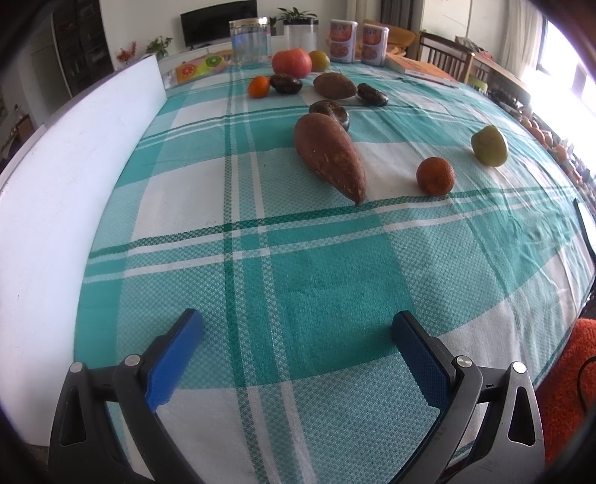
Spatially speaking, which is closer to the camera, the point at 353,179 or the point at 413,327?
the point at 413,327

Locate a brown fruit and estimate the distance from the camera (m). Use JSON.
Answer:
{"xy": [334, 86], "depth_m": 0.237}

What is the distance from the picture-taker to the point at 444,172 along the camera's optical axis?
5.50 inches

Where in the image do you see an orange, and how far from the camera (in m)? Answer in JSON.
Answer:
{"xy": [435, 176], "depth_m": 0.143}

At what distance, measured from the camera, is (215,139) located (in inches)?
8.10

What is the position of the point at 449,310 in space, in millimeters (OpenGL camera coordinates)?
(89, -37, -108)

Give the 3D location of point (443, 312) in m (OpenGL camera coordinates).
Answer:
(0.085, -0.038, -0.108)

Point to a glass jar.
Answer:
(250, 41)

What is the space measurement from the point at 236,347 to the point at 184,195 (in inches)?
4.76

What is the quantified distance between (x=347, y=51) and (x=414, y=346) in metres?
0.59

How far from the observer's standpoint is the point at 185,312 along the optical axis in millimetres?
100

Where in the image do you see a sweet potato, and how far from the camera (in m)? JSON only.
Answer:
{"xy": [330, 156], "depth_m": 0.142}

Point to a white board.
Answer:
[67,179]

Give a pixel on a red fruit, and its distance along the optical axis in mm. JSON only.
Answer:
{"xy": [291, 62], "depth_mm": 286}

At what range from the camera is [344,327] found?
0.11 metres

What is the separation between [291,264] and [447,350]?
9.2cm

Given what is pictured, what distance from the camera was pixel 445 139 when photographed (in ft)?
0.71

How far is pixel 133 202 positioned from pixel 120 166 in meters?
0.07

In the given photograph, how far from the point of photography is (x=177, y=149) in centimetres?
20.0

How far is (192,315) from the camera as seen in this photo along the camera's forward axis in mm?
99

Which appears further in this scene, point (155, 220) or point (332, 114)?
point (332, 114)

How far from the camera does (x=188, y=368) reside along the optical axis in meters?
0.10

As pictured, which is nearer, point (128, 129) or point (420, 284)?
point (420, 284)
